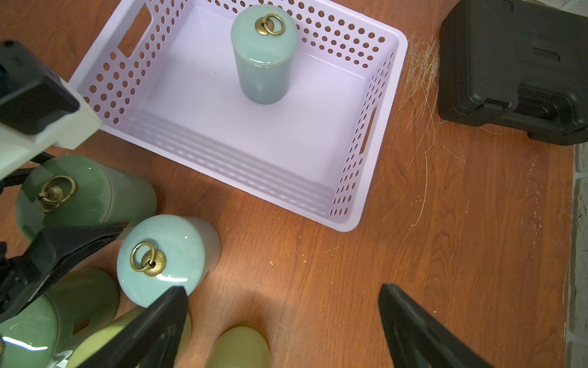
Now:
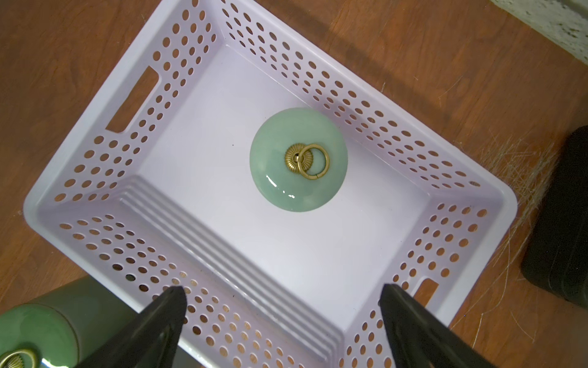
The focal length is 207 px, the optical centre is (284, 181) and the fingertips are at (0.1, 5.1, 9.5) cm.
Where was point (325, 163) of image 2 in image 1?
[282, 25]
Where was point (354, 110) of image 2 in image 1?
[296, 18]
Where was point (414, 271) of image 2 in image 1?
[363, 125]
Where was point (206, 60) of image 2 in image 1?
[183, 16]
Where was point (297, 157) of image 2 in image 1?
[263, 24]
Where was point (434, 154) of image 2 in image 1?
[352, 27]
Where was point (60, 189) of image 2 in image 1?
[86, 91]
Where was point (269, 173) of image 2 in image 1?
[247, 39]
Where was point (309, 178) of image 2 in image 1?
[274, 34]
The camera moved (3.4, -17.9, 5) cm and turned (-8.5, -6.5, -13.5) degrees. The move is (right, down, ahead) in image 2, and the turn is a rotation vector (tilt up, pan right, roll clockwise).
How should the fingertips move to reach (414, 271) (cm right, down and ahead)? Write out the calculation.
Match in image 1: (363, 125)
Lens distortion: small
With the camera's turn undone = (363, 125) rotated by (8.5, 6.5, 13.5) degrees = (412, 112)
Parallax in y = 112 - 271 = -159 px
Pixels from centre = 112 - 181 = -69 px
Depth = (focal length * move down - pixels from centre * move ahead) / parallax = (207 * (-17.9) - (-69) * 5) / (-159) = (-3705.3 - (-345)) / (-159) = -3360.3 / (-159) = 21.1 cm
Right of the camera ~ 13.4 cm
Down from the camera ~ 8.7 cm
From the fingertips = (right, down, depth) - fingertips = (13.4, 8.7, 21.1) - (0.1, 5.1, 9.5) = (13.3, 3.6, 11.6) cm
Would the fingertips close on that exact spot? no
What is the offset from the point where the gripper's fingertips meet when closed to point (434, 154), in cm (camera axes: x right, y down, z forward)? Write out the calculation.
Match in image 1: (352, 27)
Lens distortion: small, but non-square pixels can throw off triangulation
Depth ~ 18.4 cm
Right of the camera ~ 13.4 cm
Down from the camera ~ -2.2 cm
From the fingertips = (right, down, depth) - fingertips = (13.4, -2.2, 18.4) - (0.1, 5.1, 9.5) = (13.3, -7.3, 8.9) cm
Would the fingertips close on that exact spot? no
